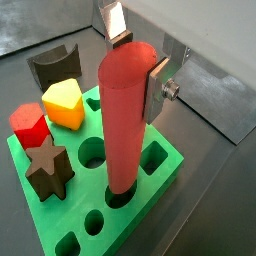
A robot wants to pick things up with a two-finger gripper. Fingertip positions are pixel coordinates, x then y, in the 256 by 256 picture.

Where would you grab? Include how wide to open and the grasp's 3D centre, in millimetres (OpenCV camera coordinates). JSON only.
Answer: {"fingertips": [[24, 191], [74, 153]], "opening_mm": 76, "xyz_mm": [-110, 47, 231]}

